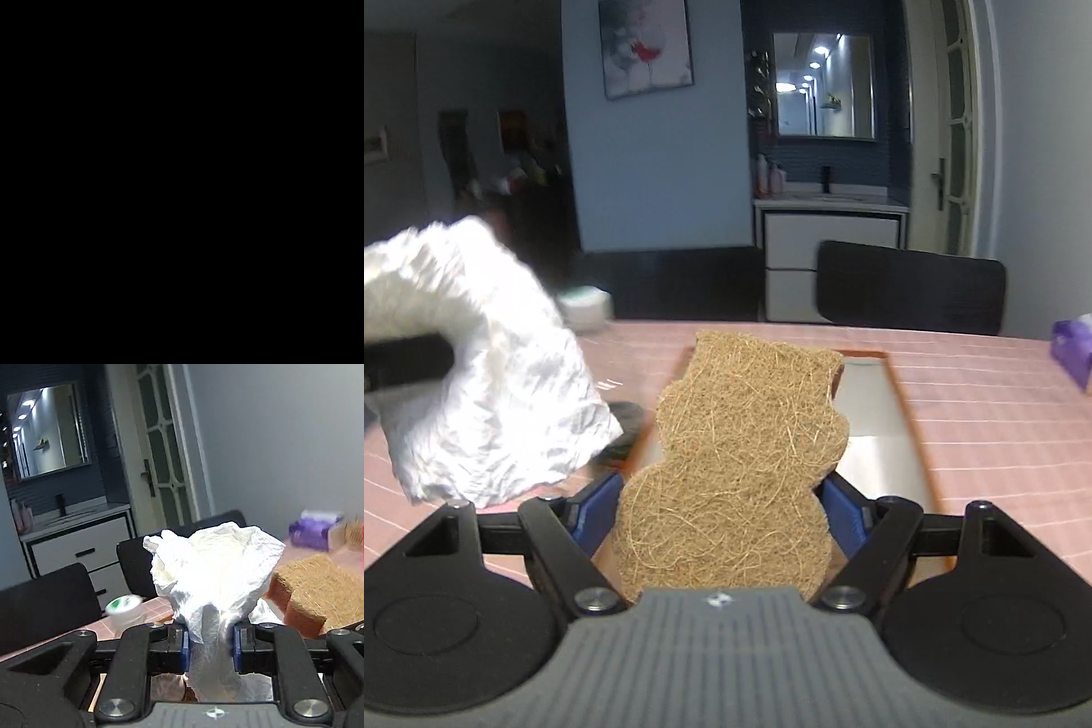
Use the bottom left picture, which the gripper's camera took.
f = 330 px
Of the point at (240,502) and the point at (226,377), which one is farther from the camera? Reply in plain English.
The point at (240,502) is deeper.

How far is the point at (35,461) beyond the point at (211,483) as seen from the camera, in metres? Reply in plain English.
The gap is 0.89 m.

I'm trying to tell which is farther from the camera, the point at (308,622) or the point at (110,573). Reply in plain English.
The point at (110,573) is the more distant one.

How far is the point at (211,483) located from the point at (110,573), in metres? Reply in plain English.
The distance is about 1.09 m.

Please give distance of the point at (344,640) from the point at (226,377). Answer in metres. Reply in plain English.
The distance is about 1.19 m.

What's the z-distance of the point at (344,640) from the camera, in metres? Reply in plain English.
I'd estimate 0.09 m.

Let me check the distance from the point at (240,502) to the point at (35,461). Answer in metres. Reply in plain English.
Straight line: 1.75 m.

